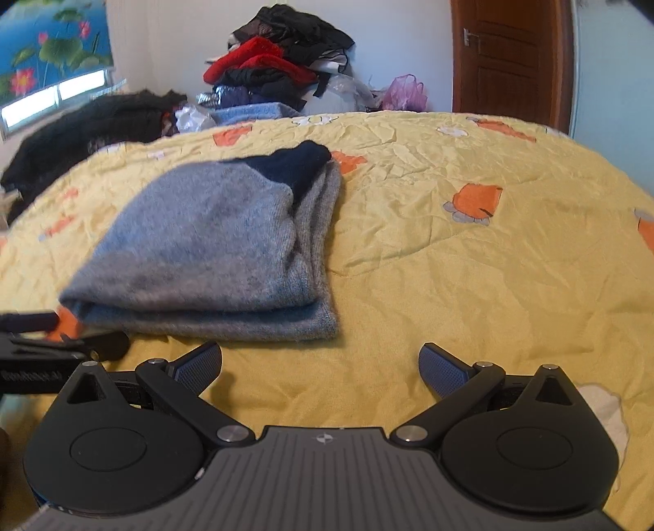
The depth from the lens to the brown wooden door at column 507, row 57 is 1.49m.
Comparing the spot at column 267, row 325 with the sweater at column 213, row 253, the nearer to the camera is the spot at column 267, row 325.
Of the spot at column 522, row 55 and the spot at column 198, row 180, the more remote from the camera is the spot at column 522, row 55.
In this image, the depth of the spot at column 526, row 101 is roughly 1.64m.
